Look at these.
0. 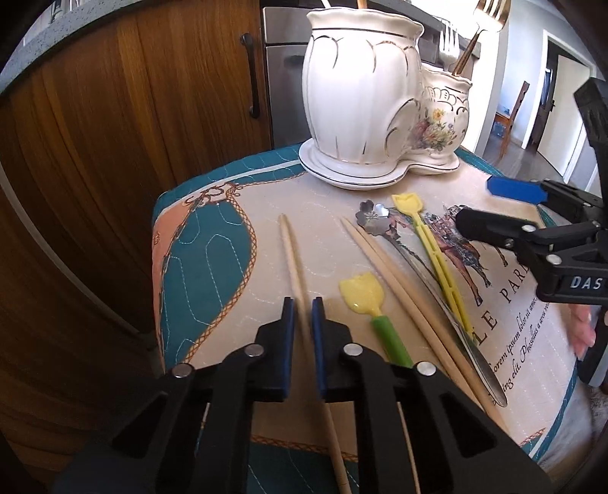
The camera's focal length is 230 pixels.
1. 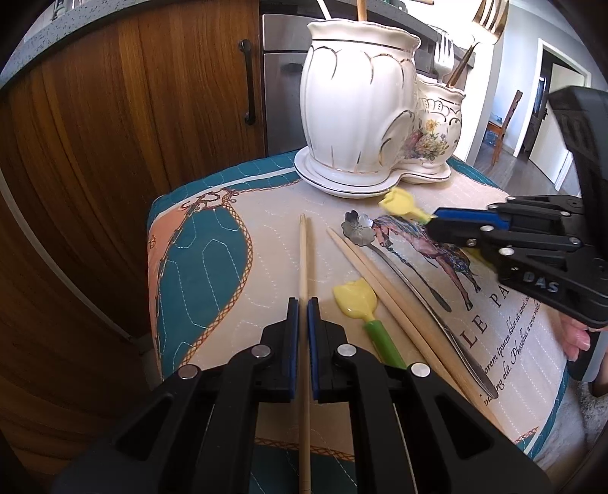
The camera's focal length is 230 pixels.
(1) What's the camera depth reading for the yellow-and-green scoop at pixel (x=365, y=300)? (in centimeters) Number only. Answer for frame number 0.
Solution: 12.9
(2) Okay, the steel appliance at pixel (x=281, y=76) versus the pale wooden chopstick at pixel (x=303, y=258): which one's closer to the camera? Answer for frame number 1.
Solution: pale wooden chopstick
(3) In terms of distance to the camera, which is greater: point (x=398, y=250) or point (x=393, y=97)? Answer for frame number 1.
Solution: point (x=398, y=250)
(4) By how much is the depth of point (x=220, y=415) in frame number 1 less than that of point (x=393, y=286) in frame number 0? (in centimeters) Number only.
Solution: 9.0
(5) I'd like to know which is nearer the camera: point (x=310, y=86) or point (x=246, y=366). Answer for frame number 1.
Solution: point (x=246, y=366)
